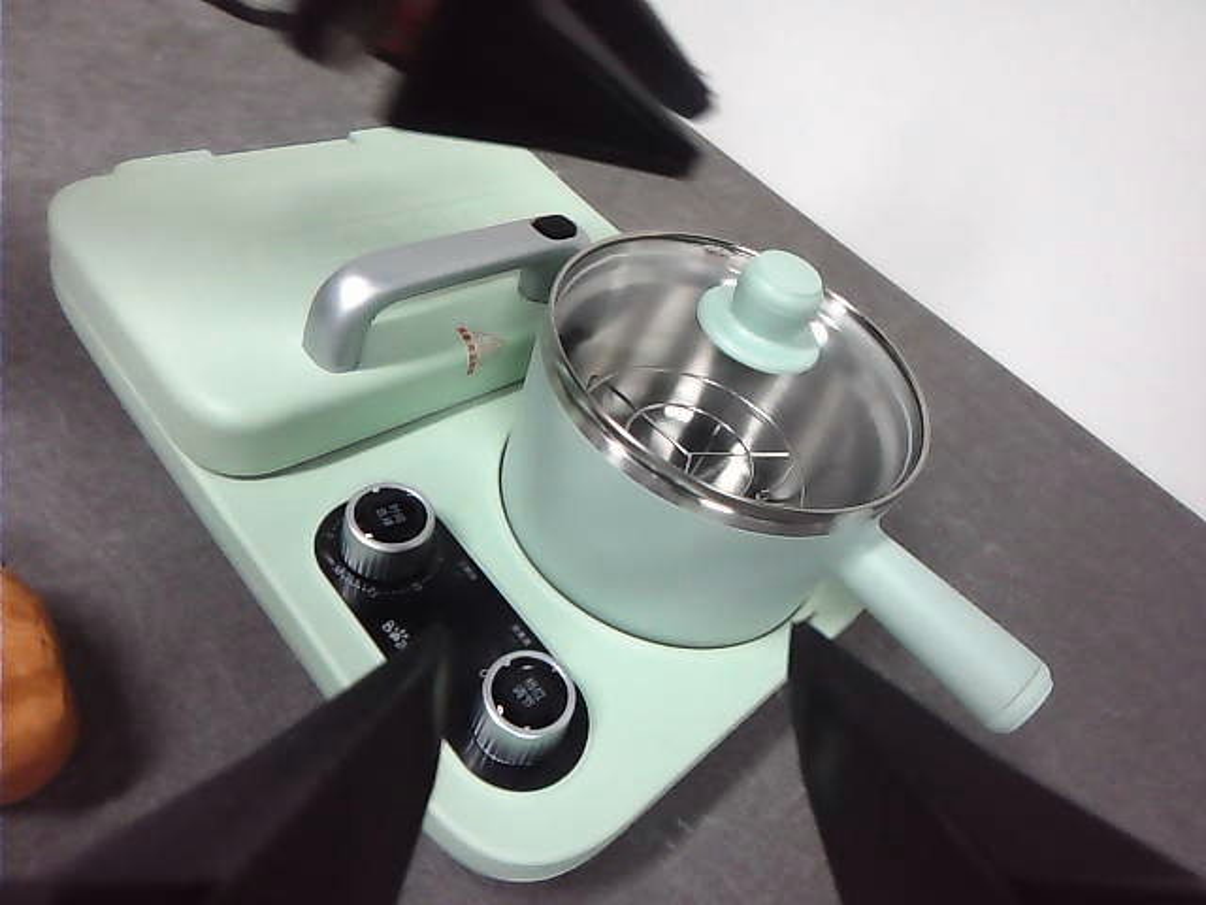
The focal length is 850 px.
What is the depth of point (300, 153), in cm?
43.0
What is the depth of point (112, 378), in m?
0.359
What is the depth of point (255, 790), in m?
0.079
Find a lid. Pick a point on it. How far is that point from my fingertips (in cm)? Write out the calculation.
Where the fingertips would meet: at (624, 653), depth ≈ 12.3 cm
Lid: at (709, 425), depth ≈ 38.6 cm
Forward = object depth − fingertip depth = 38.6 − 12.3 = 26.3 cm
Right of the fingertips ≈ 4.1 cm
Down from the fingertips ≈ -4.1 cm
Total distance = √(forward² + right² + down²) = √(26.3² + 4.1² + (-4.1)²) = 26.9 cm
